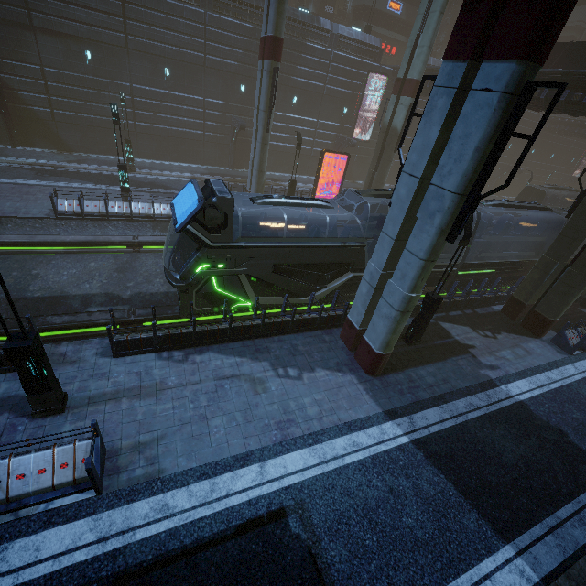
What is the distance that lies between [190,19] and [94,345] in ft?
91.7

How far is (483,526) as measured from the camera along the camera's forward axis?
724 cm

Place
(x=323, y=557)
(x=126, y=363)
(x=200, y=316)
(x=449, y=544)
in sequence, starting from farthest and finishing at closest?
(x=200, y=316)
(x=126, y=363)
(x=449, y=544)
(x=323, y=557)

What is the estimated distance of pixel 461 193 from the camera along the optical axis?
274 inches

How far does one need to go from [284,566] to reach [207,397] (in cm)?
438

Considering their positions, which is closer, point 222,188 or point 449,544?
point 449,544

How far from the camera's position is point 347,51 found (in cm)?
2962

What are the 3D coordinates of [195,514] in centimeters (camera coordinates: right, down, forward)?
(-212, 481, 638)

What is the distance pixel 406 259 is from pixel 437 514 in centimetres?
658

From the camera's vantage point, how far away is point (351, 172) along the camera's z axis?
123 ft

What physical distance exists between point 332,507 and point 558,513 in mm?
6255

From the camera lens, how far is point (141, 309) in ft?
38.8

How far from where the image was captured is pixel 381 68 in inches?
1232

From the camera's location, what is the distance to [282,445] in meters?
7.96

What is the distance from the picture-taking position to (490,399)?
10.8 meters

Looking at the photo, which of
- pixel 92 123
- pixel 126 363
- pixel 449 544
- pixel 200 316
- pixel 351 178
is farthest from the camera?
pixel 351 178

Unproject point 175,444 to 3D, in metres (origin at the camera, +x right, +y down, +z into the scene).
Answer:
(-3.00, 3.86, 7.47)

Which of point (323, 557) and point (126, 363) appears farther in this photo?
point (126, 363)

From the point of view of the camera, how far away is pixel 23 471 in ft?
19.6

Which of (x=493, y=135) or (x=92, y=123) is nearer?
(x=493, y=135)

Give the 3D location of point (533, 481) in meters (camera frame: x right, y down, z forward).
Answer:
(6.93, 5.43, 8.45)

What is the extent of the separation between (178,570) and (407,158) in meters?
10.8

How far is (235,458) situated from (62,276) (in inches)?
480
